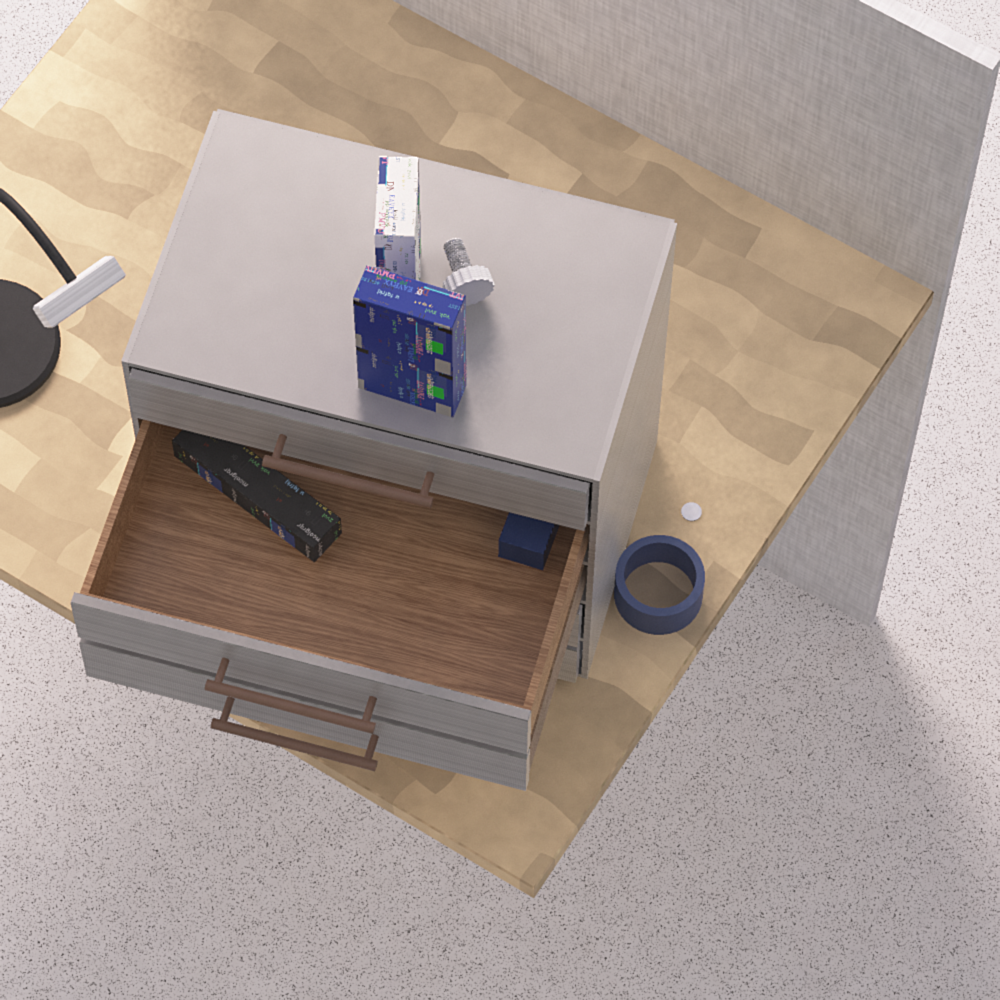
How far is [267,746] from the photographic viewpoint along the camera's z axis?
488.2 centimetres

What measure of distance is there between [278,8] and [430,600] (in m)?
0.941

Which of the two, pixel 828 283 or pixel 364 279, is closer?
pixel 364 279

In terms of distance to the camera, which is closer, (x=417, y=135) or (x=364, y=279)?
(x=364, y=279)

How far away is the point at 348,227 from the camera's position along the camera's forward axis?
3.674 metres

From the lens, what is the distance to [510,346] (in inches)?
142.38

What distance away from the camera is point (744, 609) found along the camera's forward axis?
4972 millimetres

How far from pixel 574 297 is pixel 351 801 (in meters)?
1.366

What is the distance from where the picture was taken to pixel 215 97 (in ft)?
14.052

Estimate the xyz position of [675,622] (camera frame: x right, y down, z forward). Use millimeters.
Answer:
(184, 128, 3967)

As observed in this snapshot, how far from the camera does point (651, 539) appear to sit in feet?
13.075

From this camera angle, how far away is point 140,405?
3654 mm

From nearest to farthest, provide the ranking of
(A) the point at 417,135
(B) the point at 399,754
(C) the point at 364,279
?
(C) the point at 364,279, (B) the point at 399,754, (A) the point at 417,135

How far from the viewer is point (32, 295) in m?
4.147

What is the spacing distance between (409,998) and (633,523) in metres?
0.945

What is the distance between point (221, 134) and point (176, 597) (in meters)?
0.457

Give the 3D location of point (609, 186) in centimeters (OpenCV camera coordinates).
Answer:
(12.3, -35.1, 423.3)
